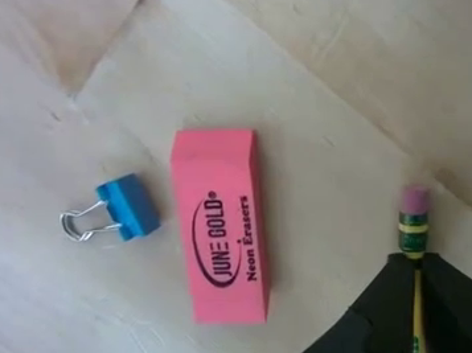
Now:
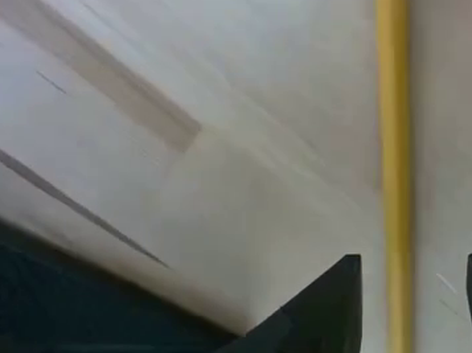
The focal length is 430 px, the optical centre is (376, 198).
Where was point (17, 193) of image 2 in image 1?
out of view
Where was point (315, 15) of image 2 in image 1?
[31, 292]
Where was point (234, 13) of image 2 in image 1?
out of view
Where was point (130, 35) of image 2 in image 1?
out of view
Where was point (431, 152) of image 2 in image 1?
out of view
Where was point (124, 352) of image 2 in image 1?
out of view
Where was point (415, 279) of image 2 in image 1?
out of view
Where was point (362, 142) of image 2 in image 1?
out of view
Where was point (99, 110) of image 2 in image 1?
out of view
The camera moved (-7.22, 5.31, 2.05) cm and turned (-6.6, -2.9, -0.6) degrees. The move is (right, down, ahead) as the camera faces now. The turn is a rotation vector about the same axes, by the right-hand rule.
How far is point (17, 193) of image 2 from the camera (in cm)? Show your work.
Same point in image 1: out of view, so can't triangulate
Depth by eye ≈ 12.0 cm
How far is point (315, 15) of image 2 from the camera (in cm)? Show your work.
Same point in image 1: (31, 292)
Lens distortion: too large to triangulate
Depth by eye ≈ 9.9 cm
